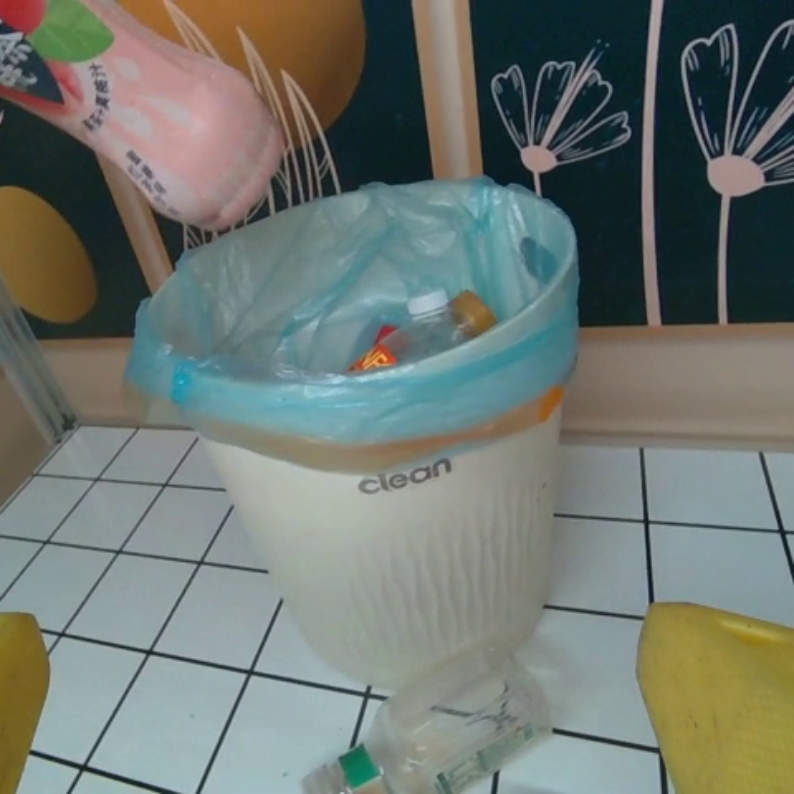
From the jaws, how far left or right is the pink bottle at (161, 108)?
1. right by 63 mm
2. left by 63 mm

2

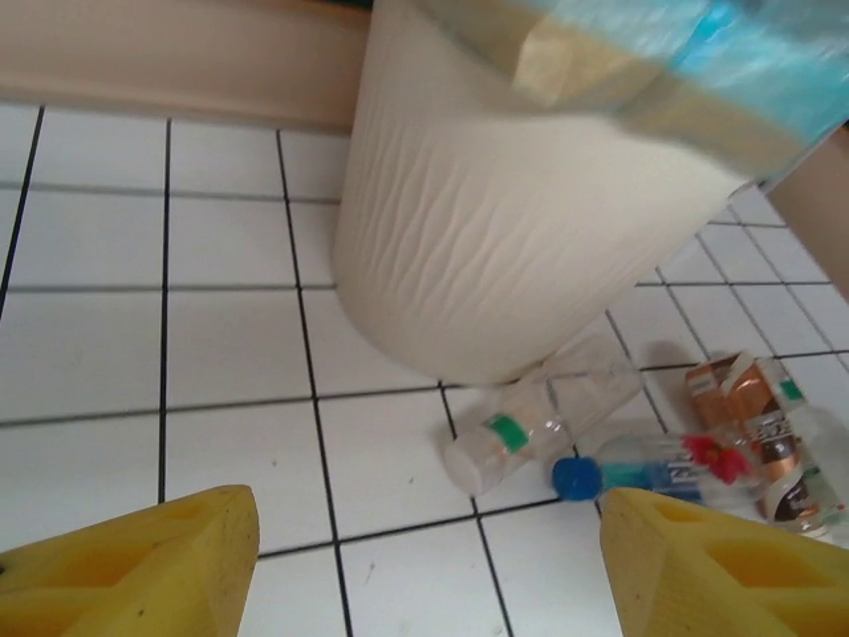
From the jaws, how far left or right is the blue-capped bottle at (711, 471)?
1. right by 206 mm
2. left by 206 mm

1

